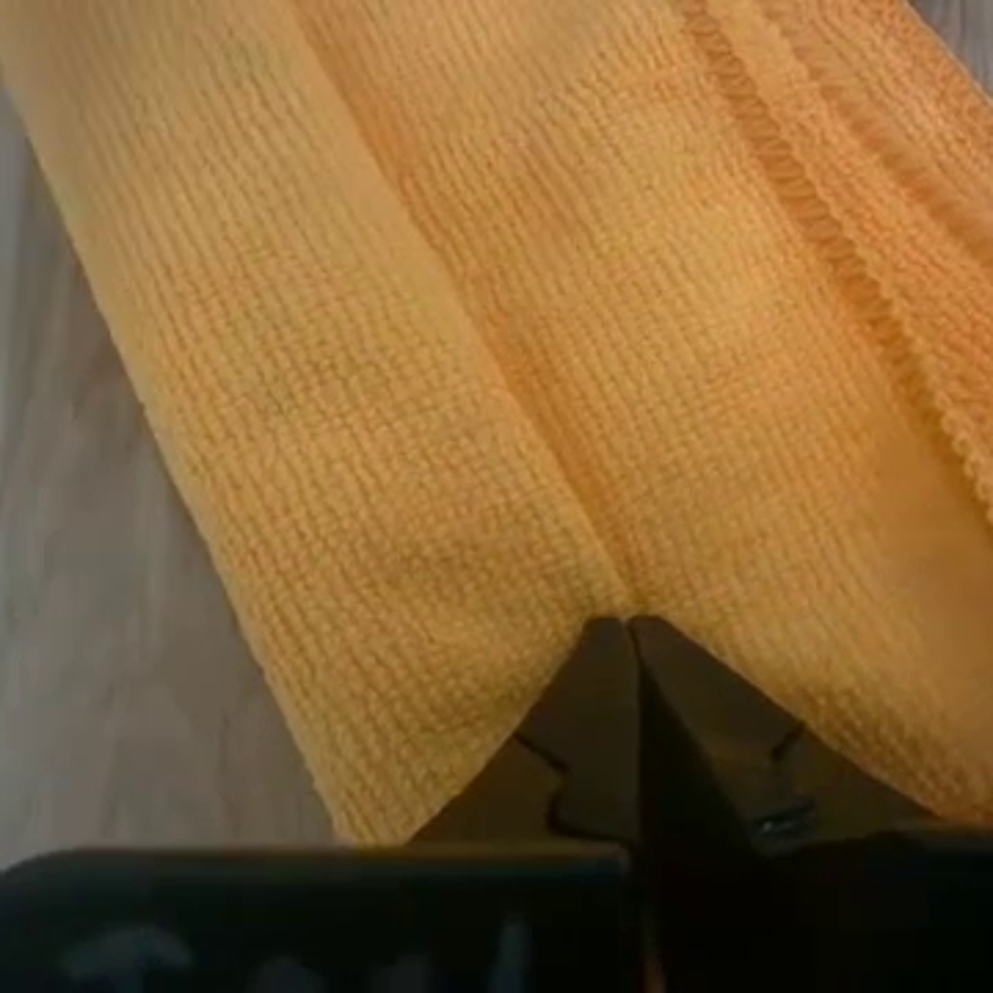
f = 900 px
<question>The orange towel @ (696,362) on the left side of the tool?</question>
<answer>no</answer>
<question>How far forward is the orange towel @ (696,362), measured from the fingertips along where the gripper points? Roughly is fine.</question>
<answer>approx. 15 mm</answer>
